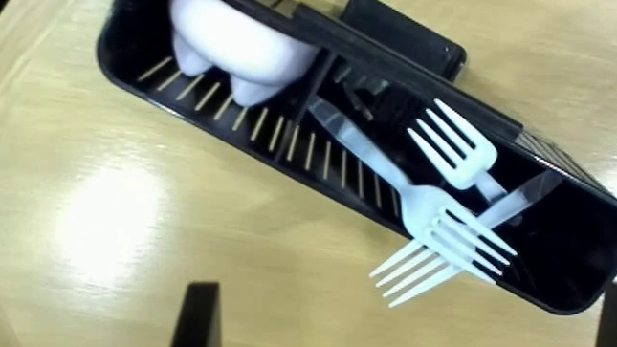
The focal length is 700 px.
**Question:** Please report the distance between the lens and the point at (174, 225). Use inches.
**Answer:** ~17.6 in

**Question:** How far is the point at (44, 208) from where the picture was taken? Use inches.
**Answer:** ~17.6 in

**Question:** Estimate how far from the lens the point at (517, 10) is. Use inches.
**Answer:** ~16.1 in

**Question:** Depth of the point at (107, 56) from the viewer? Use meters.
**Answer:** ~0.314 m

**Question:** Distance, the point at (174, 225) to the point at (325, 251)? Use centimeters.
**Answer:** ~9.9 cm

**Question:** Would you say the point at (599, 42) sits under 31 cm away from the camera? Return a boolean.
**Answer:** False

